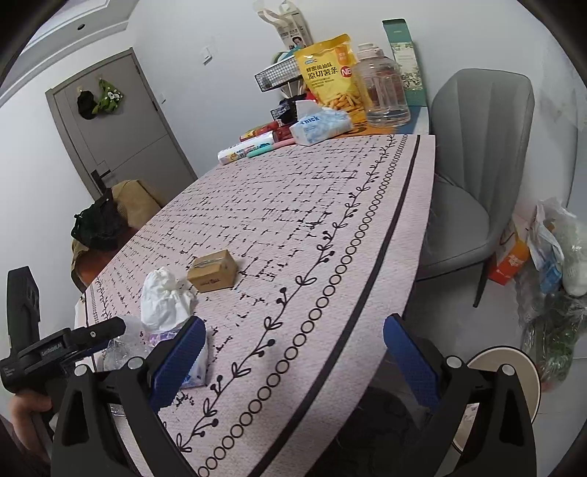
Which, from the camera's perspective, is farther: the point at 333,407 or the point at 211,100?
the point at 211,100

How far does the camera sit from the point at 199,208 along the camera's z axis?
1.474ft

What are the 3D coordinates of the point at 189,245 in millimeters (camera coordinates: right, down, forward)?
(-167, -11, 334)

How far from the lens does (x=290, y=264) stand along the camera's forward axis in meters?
0.22

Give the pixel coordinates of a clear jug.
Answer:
[383, 91]

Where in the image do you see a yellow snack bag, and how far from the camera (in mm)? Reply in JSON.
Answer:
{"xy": [330, 76], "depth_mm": 518}

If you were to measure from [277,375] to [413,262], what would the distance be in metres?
0.14

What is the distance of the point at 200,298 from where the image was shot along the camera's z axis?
0.749ft

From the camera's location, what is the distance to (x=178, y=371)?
77mm

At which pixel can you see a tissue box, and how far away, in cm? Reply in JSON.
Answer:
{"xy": [319, 122], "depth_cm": 47.5}

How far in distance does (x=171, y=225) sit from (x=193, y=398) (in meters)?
0.40

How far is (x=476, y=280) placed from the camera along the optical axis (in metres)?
0.79

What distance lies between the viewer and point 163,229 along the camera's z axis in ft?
1.49

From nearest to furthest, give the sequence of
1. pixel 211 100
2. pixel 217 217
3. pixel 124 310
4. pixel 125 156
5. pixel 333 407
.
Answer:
pixel 333 407 → pixel 124 310 → pixel 217 217 → pixel 211 100 → pixel 125 156

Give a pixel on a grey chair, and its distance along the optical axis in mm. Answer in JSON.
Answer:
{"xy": [477, 165], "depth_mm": 524}

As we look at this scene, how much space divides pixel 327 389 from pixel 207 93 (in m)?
1.60

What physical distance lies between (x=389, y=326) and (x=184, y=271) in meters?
0.26

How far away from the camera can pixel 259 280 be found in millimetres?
218

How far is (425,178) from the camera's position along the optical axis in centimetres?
25.3

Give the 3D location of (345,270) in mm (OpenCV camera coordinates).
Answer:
(44, 16, 189)

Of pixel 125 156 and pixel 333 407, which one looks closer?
pixel 333 407
